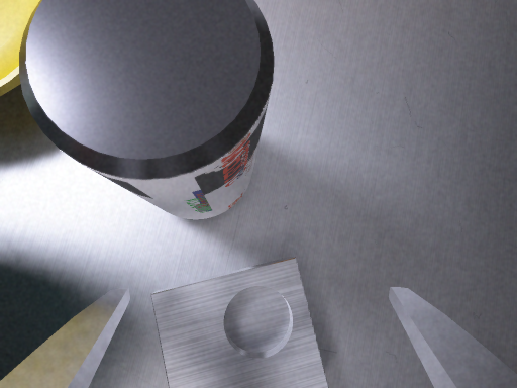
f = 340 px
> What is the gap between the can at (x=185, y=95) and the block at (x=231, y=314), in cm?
3.2
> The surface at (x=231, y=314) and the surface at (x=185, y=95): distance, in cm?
13.4
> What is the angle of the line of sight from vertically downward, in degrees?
10
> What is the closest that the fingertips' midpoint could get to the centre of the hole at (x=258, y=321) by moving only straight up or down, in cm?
2.1
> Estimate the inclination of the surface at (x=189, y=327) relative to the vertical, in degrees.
90
